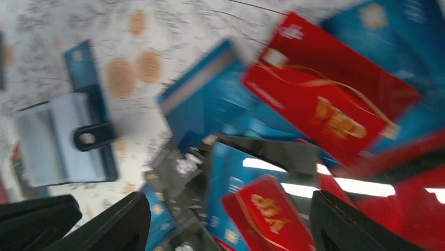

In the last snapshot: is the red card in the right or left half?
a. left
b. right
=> b.
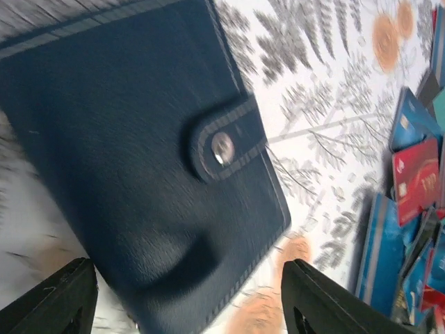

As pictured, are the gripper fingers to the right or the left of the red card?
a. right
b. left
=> b.
